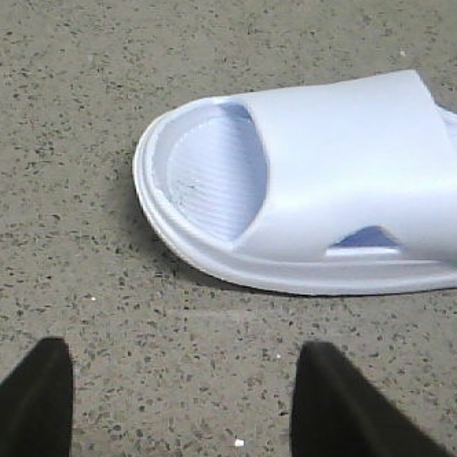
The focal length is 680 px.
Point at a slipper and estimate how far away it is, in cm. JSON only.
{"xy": [346, 187], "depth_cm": 25.7}
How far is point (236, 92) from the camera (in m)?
0.35
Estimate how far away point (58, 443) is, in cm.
10.1
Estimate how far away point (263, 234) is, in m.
0.25
